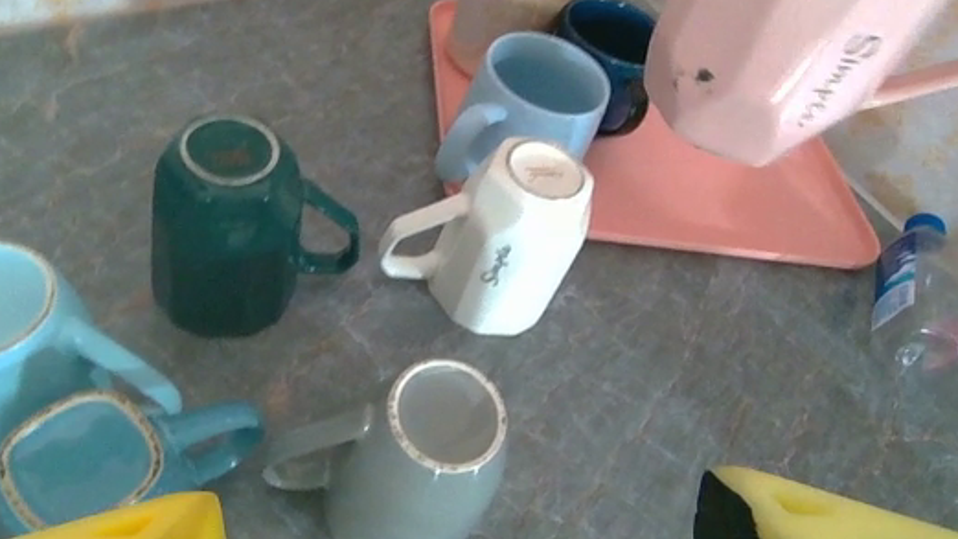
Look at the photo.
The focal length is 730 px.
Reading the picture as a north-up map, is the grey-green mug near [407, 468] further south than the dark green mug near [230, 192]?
yes
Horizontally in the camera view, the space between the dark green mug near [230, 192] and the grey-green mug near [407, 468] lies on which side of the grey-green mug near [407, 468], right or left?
left
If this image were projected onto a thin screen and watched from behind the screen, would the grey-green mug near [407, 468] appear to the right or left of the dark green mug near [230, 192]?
left
